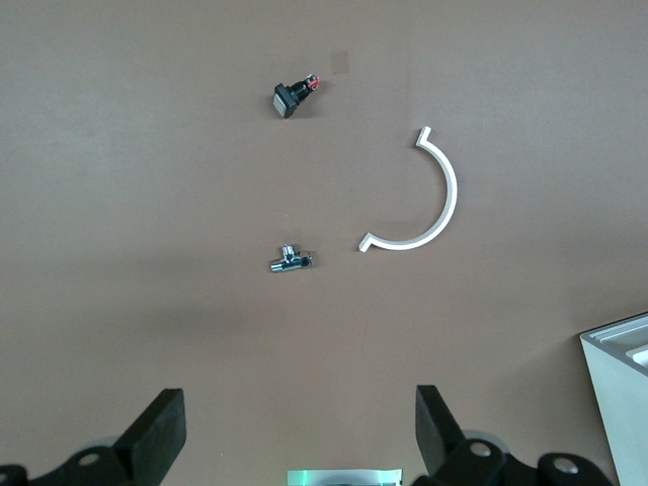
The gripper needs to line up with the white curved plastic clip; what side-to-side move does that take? Roughly 71 mm to the right.
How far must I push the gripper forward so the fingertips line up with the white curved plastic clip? About 407 mm along the axis.
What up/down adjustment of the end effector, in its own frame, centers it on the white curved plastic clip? Offset is 40 mm up.
